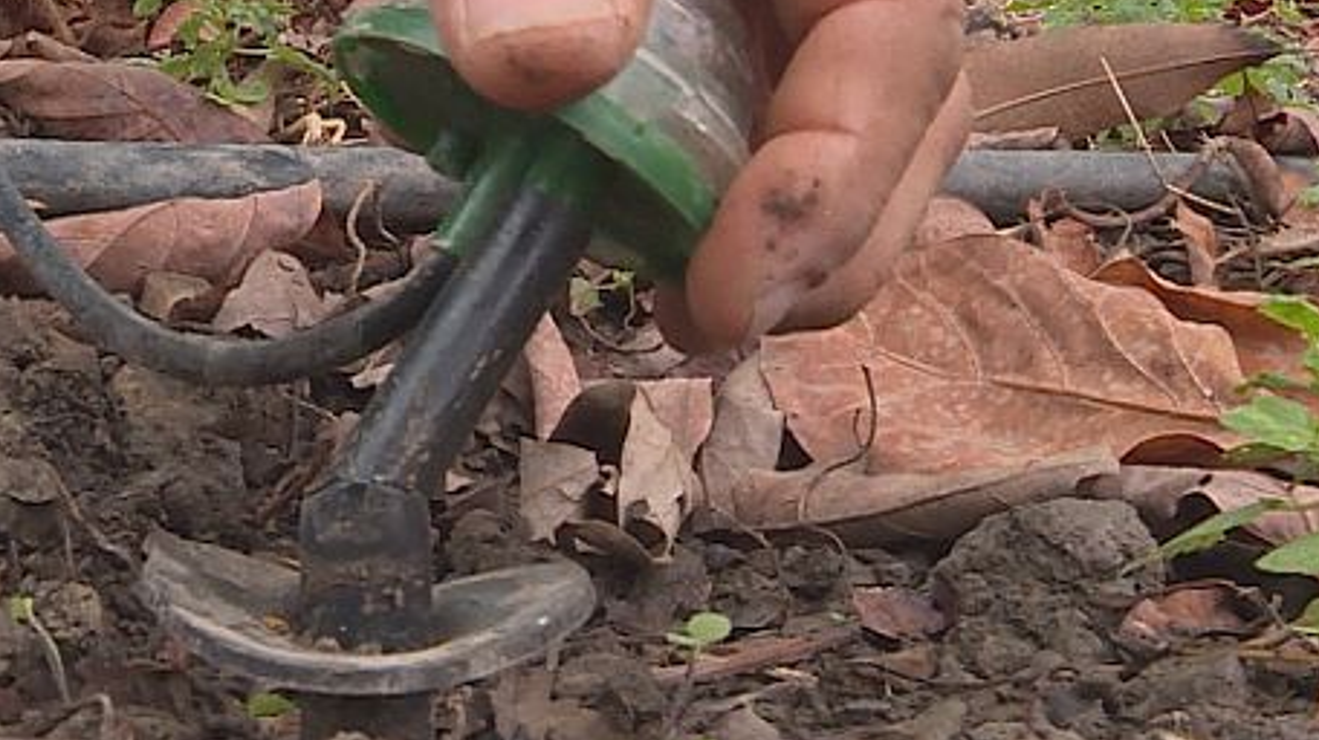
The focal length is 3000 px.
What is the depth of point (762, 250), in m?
0.343
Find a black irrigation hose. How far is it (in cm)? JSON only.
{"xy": [91, 293], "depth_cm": 38.7}
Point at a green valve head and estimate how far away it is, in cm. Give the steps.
Position in the image: (620, 122)
Opposite edges: (336, 56), (750, 137)
Size in pixels = sqrt((750 - 336)**2 + (137 - 56)**2) = 422 px
Real size ~ 4.8 cm
Distance = focal length * real size / size in pixels = 3000 * 4.8 / 422 = 34.1 cm
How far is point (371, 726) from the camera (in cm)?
33.0
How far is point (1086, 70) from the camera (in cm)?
58.0
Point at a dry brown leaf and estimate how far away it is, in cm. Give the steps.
Position in the image: (999, 368)
Opposite edges: (767, 374), (1236, 362)
Size in pixels = sqrt((1236 - 767)**2 + (374 - 362)**2) = 469 px
Real size ~ 6.7 cm
Distance = focal length * real size / size in pixels = 3000 * 6.7 / 469 = 42.9 cm
